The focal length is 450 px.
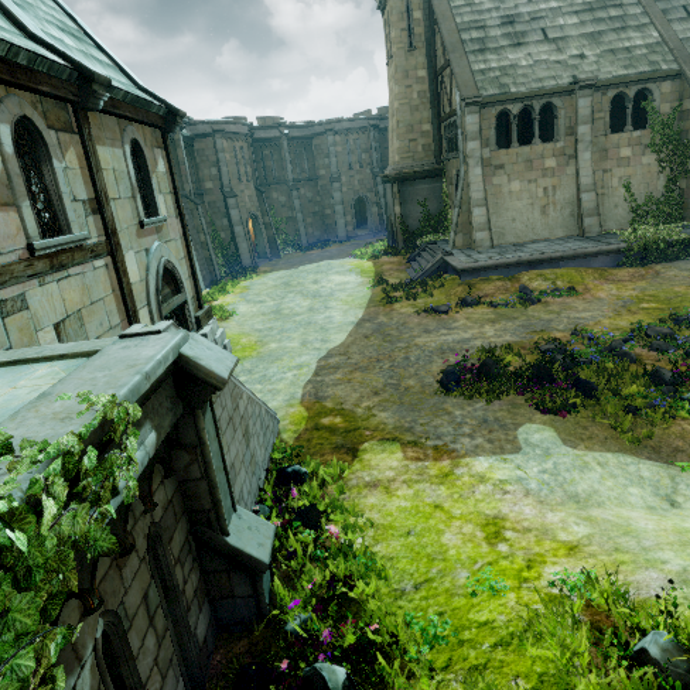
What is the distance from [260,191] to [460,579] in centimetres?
3253

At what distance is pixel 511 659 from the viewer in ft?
15.7

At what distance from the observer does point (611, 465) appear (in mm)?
8159

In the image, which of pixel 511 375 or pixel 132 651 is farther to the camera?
pixel 511 375

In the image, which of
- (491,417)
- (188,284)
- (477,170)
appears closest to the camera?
(491,417)

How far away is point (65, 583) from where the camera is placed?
2.59 m

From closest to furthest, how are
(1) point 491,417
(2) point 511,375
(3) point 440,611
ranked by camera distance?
1. (3) point 440,611
2. (1) point 491,417
3. (2) point 511,375

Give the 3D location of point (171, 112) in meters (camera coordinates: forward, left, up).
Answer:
(11.48, 4.68, 6.31)

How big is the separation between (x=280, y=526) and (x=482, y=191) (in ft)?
60.5

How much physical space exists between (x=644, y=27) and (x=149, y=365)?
27.0m

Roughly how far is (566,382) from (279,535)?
7313mm

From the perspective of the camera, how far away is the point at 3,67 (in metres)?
5.84

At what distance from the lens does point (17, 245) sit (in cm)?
624

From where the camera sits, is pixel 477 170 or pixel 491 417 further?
pixel 477 170

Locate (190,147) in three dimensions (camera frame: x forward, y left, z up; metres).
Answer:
(28.44, 10.28, 13.14)

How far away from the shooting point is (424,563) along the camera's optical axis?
21.1ft

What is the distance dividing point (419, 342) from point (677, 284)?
993 cm

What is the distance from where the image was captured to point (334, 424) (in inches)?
403

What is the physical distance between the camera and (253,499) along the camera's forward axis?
7.67m

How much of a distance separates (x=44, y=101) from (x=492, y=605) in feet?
32.0

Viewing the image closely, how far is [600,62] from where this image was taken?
19.8m

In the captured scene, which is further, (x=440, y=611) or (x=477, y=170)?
(x=477, y=170)

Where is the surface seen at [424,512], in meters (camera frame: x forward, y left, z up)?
(7.45, -1.23, -2.58)
